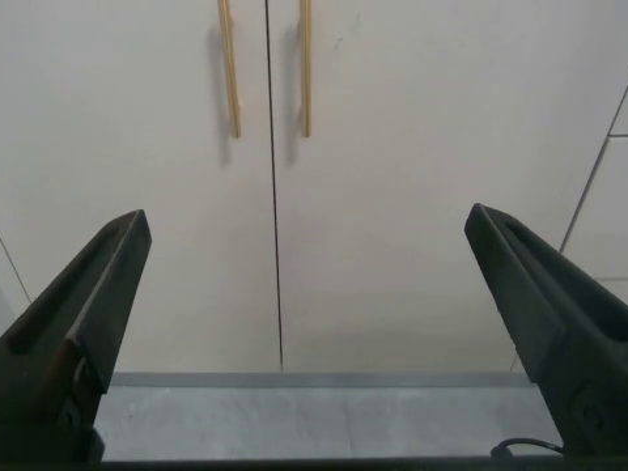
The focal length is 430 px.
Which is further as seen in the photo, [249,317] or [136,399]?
[136,399]

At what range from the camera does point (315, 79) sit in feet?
1.617

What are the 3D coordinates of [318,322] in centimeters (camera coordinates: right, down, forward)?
(0.7, 14.4, 70.9)

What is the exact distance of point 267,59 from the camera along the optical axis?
1.566 ft

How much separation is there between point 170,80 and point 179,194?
150 mm

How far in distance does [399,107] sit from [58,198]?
1.531 feet

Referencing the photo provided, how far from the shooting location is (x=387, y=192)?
58.1 cm

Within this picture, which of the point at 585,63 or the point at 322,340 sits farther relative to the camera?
the point at 322,340

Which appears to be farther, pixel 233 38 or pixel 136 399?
pixel 136 399

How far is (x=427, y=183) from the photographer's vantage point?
1.892 feet

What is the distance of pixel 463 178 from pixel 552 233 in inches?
6.62

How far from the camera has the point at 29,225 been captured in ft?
1.897

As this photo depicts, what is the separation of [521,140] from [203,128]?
395 mm

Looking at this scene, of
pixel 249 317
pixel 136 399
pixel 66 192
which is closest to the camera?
pixel 66 192

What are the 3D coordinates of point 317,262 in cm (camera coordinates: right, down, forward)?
(0.4, 4.0, 64.0)

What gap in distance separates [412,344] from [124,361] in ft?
1.680

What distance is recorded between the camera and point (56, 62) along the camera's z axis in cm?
46.4

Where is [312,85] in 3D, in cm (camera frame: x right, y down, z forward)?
(-0.3, -17.4, 49.7)

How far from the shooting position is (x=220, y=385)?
0.848 m

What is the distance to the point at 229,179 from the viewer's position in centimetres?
55.8

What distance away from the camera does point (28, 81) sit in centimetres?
47.3

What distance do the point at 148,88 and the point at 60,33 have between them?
0.107 m

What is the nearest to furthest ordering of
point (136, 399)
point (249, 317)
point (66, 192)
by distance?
1. point (66, 192)
2. point (249, 317)
3. point (136, 399)
